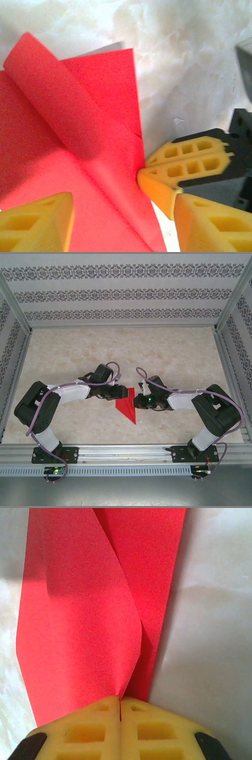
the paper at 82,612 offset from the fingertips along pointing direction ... 0.021 metres
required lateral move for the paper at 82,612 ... left
